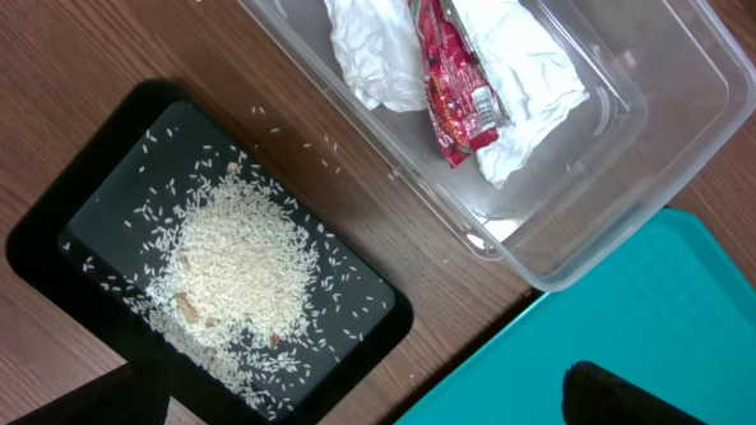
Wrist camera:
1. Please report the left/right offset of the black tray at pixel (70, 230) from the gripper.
Left 24.7cm
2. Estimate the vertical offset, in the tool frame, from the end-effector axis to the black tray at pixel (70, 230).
Down 7.7cm
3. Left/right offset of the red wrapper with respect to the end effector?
Right 7.4cm
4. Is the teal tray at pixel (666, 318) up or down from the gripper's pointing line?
Down
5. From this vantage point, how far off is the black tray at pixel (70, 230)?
Approx. 34.0cm
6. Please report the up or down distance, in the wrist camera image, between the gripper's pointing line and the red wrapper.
Up 1.3cm
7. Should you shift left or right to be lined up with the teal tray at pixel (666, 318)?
Right
